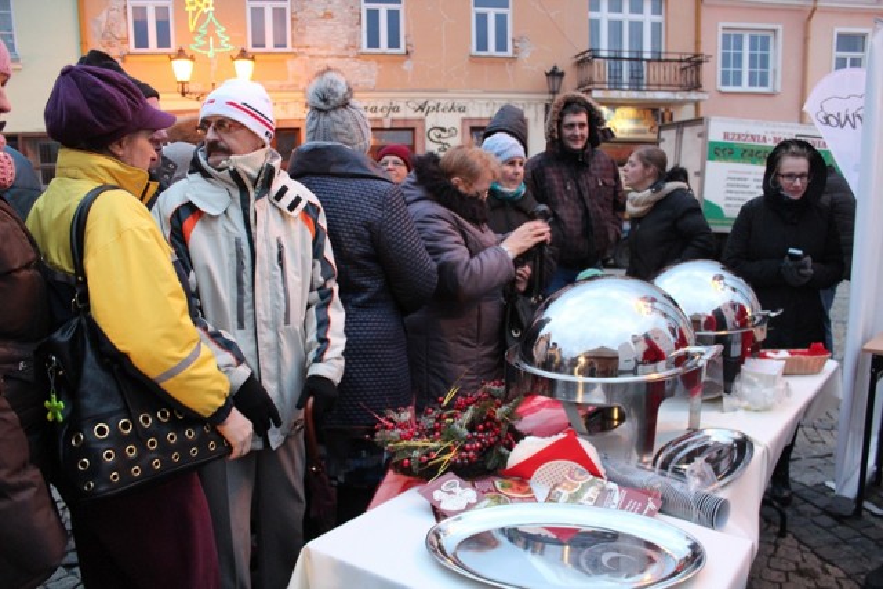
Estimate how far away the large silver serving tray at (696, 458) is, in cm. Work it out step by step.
Edges: (653, 457), (752, 457)
True size ~ 24.7 cm
Size in the image = 752 - 653 = 99 px
Focal length ~ 720 px
Depth = focal length * true size / size in the image = 720 * 24.7 / 99 = 179.6 cm
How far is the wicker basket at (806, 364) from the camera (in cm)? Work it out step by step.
Edges: (784, 360), (828, 360)
True size ~ 16.7 cm
Size in the image = 828 - 784 = 44 px
Depth = focal length * true size / size in the image = 720 * 16.7 / 44 = 273.3 cm
